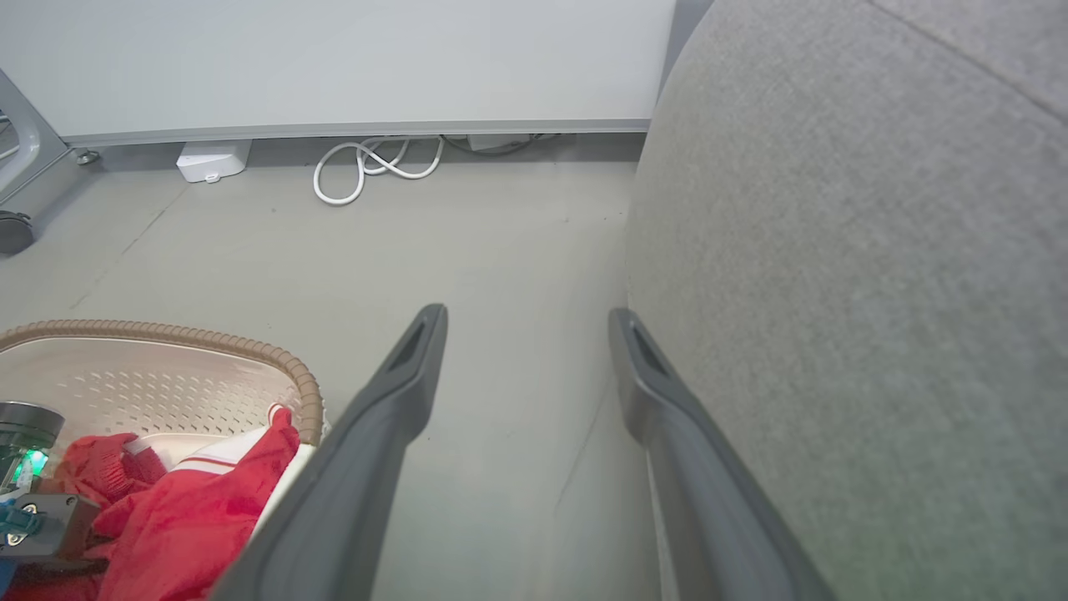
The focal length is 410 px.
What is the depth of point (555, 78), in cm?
53.1
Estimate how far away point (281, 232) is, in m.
0.558
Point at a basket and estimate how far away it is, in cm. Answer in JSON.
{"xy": [166, 334], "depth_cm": 26.4}
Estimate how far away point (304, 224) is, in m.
0.566
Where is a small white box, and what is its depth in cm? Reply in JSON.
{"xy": [213, 158], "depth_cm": 62.6}
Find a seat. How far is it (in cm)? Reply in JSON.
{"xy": [835, 291], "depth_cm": 10.1}
